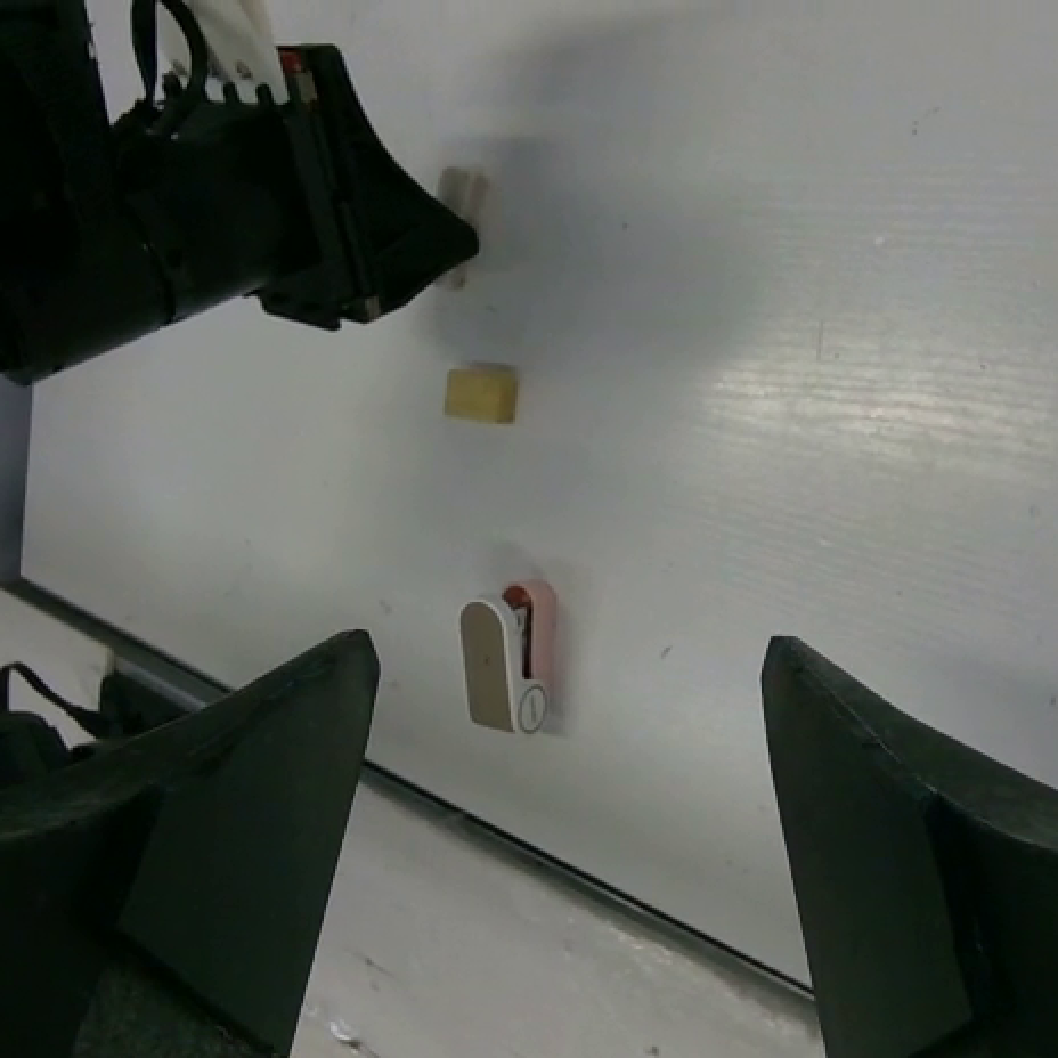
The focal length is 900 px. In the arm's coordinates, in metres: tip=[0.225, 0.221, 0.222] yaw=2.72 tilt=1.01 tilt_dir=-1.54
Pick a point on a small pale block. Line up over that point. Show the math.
Small pale block: at (484, 388)
Where the gripper would land: (919, 592)
Error right in the image ~ -0.188 m
Error up in the image ~ 0.087 m
Image right, in the arm's axes = (cos(yaw), sin(yaw)) = (cos(2.72), sin(2.72)) = (-0.912, 0.409)
Image up, in the arm's axes = (-sin(yaw), cos(yaw)) = (-0.409, -0.912)
Move = error right * image right + error up * image up = -0.188 * (-0.912, 0.409) + 0.087 * (-0.409, -0.912) = (0.136, -0.156) m
Goal = tip + move = (0.225, 0.221) + (0.136, -0.156) = (0.361, 0.065) m
Length of the move = sqrt(0.136**2 + (-0.156)**2) = 0.207 m
Already lined up (within 0.02 m)? 0.207 >= 0.02, so no
